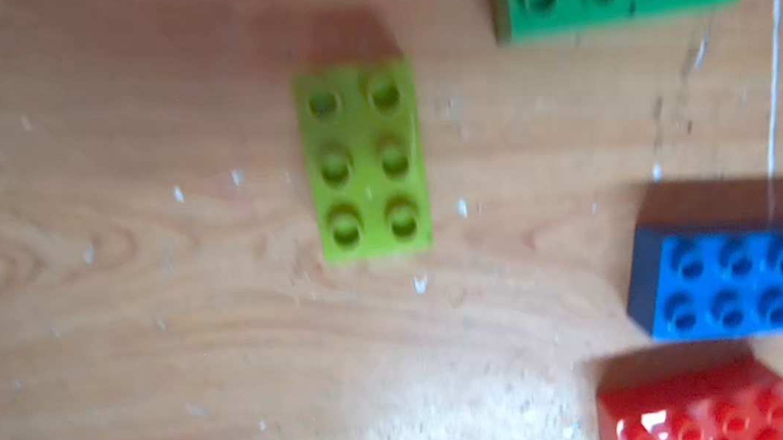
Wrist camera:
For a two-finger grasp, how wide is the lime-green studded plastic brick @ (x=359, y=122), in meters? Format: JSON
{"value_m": 0.031}
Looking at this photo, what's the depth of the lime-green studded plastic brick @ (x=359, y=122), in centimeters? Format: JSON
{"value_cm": 13.2}
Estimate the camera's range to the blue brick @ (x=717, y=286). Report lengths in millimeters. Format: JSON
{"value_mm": 159}
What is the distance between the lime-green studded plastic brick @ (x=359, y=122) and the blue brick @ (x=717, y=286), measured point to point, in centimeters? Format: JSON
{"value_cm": 12.0}
